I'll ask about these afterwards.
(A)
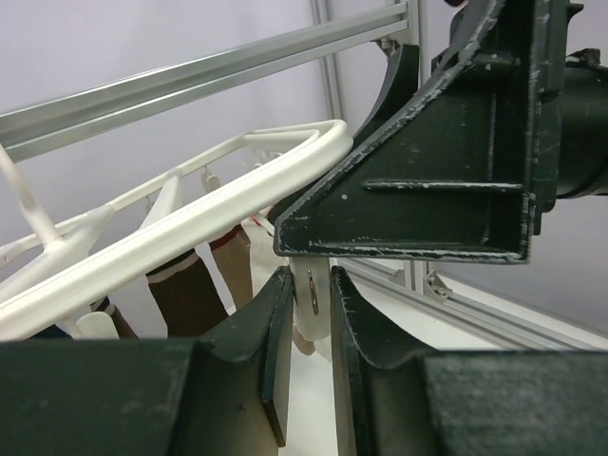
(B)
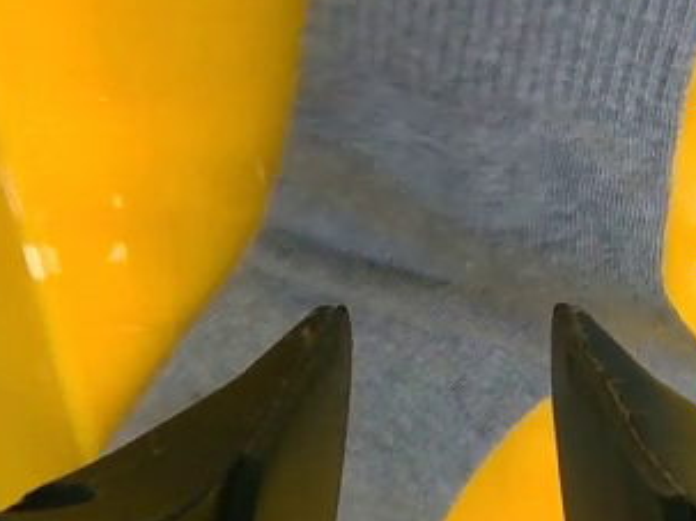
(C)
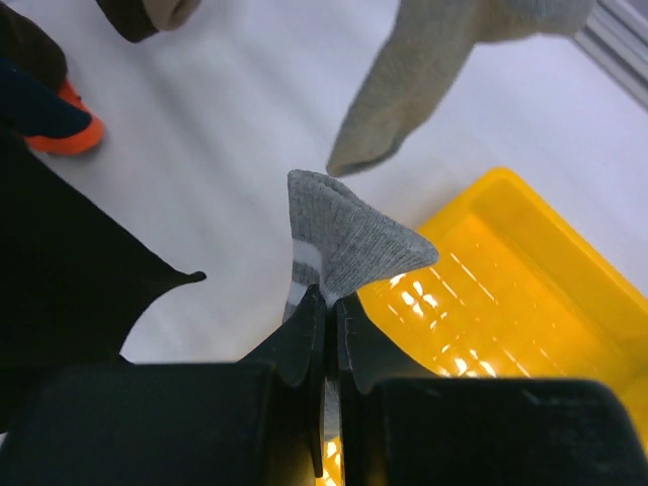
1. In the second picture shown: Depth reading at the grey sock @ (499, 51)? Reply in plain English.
The depth at the grey sock @ (499, 51) is 160 mm.
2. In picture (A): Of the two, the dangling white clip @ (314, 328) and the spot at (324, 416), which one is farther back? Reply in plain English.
When the dangling white clip @ (314, 328) and the spot at (324, 416) are compared by camera distance, the farther is the spot at (324, 416).
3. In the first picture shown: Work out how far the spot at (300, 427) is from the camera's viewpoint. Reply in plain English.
The range from the camera to the spot at (300, 427) is 545 mm.
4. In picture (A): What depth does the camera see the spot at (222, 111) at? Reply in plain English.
In camera coordinates, the spot at (222, 111) has a depth of 677 mm.
